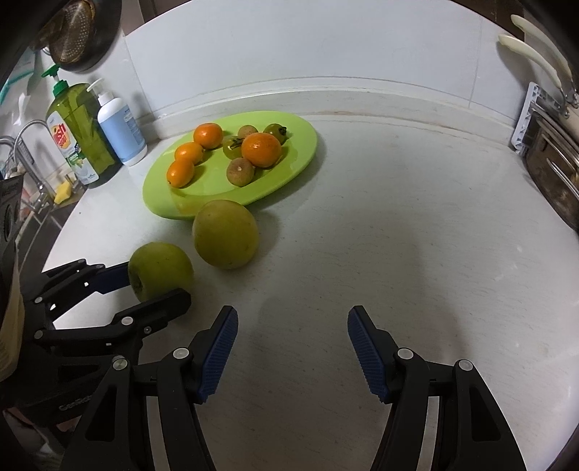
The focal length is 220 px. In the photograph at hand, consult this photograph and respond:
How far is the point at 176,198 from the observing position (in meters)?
0.213

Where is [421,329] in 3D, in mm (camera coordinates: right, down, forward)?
(88, 55, 128)

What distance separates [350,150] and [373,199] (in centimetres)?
8.8

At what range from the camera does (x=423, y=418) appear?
0.136ft

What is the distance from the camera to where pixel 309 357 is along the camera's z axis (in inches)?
5.09

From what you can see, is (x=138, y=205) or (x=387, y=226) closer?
(x=387, y=226)

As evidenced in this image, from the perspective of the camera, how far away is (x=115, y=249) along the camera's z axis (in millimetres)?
202

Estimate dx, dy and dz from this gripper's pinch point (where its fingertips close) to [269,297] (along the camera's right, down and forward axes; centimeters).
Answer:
(-1.7, -0.2, 2.6)

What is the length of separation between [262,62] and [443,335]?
40.0 cm

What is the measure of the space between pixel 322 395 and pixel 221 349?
0.072m

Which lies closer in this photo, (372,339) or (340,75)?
(372,339)

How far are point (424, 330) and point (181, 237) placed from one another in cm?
22.2

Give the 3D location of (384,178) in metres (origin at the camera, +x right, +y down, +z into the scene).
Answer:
(0.096, -0.074, 0.211)

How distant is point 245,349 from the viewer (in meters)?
0.136

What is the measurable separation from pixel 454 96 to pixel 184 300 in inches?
18.44

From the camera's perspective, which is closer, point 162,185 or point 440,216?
point 440,216

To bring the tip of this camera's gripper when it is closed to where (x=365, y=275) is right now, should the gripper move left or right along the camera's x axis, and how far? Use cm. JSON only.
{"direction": "right", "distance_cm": 5.2}

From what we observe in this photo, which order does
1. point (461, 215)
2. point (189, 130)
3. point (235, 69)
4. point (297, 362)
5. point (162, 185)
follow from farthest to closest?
point (189, 130) > point (235, 69) > point (162, 185) > point (461, 215) > point (297, 362)

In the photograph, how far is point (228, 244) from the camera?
14.2cm

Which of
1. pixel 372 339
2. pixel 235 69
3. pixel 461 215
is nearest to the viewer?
pixel 372 339

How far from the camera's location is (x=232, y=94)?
29.8 centimetres

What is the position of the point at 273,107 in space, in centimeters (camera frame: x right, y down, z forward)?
(-3.1, -22.8, 30.7)

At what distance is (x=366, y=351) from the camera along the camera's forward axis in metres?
0.086

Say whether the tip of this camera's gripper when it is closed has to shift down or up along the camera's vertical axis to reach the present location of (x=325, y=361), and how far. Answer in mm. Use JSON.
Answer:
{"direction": "down", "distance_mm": 34}

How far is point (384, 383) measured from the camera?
64 millimetres

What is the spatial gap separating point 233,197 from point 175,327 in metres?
0.123

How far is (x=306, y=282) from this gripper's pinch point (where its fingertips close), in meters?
0.033
